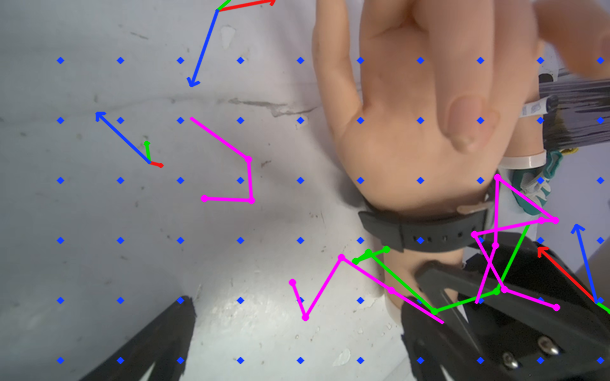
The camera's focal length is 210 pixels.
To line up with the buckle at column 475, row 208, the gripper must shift right.
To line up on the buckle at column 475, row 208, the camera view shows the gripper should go up.
